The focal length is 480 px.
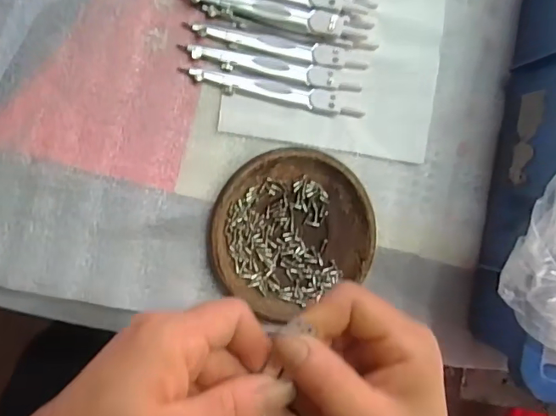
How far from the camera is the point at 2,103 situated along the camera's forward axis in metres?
0.286

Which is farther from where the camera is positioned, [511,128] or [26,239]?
[511,128]

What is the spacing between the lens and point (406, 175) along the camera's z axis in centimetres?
36.4

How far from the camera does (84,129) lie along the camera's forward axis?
0.984 feet

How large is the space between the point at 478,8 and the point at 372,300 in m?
0.261

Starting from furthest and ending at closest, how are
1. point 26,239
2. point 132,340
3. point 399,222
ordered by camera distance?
point 399,222
point 26,239
point 132,340

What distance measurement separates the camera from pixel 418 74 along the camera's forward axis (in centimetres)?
36.0

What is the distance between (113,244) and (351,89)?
0.647ft

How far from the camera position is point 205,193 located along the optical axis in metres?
0.320

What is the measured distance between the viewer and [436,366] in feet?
0.771

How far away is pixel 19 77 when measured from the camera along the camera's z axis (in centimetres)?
29.0

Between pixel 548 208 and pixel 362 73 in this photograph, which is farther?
pixel 362 73

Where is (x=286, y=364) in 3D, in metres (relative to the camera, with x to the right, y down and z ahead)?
(0.003, 0.071, 0.223)

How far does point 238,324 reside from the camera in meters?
0.224

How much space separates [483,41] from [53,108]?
0.312 m

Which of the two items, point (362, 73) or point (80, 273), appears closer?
point (80, 273)

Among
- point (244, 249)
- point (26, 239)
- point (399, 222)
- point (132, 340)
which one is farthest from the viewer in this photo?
point (399, 222)

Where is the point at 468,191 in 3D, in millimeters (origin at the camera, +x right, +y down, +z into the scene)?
(140, -13, 375)

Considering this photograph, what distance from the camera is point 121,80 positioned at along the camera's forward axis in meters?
0.308

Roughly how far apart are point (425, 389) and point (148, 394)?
0.124 meters

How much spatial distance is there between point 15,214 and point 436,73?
303 millimetres

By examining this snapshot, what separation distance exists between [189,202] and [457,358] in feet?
0.752

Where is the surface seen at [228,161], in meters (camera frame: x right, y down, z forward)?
(-0.035, -0.032, 0.327)
